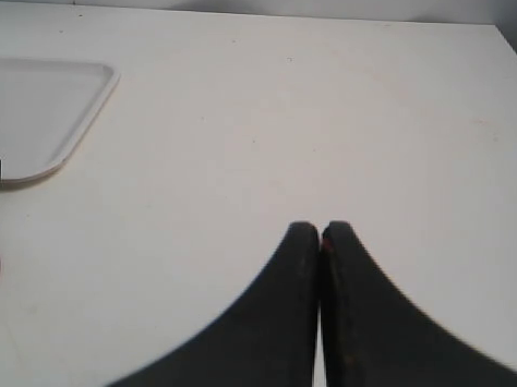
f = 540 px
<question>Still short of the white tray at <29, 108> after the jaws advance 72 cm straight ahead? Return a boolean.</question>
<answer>False</answer>
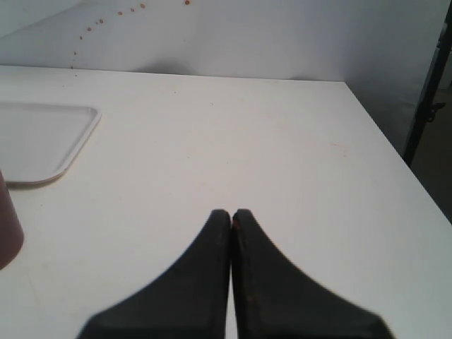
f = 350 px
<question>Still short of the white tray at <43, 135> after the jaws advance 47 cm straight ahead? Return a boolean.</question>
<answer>False</answer>
